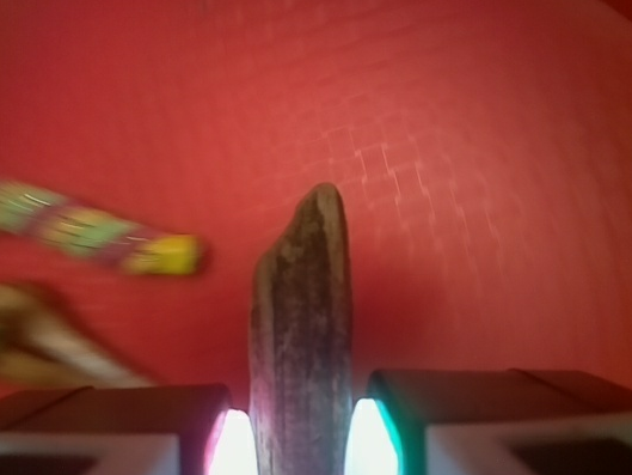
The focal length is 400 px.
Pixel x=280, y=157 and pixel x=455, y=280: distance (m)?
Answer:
0.066
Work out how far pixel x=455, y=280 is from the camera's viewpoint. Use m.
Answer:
0.122
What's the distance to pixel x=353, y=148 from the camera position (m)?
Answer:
0.123
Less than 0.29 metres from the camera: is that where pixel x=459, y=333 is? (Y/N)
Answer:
Y.
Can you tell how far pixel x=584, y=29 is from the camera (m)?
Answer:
0.115
